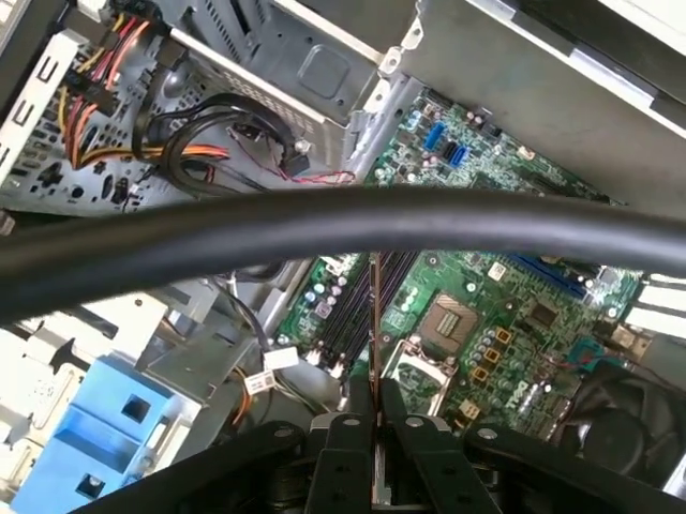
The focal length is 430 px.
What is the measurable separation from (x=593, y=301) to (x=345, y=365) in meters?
0.22

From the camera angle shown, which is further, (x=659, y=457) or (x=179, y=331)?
(x=179, y=331)

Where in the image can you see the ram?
[375,321]

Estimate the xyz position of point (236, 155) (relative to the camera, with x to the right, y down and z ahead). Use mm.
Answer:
(-87, -86, 344)

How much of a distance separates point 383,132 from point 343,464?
0.986ft

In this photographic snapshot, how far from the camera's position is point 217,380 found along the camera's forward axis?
226mm

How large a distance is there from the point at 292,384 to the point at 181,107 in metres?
0.23

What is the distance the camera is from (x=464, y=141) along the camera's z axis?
344mm

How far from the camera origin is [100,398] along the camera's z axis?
19.2 cm

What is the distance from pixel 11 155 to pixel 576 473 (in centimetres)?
23.8

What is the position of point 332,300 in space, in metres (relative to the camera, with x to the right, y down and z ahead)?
(-0.009, 0.031, 0.336)

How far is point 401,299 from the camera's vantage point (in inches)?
13.75

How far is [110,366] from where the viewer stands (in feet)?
0.63

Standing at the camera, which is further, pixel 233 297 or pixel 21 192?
pixel 233 297

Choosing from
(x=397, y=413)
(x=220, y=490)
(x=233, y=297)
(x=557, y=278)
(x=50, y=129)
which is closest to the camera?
(x=220, y=490)

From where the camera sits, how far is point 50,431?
20.2 cm

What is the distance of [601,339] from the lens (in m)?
0.35

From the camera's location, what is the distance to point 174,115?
0.27m
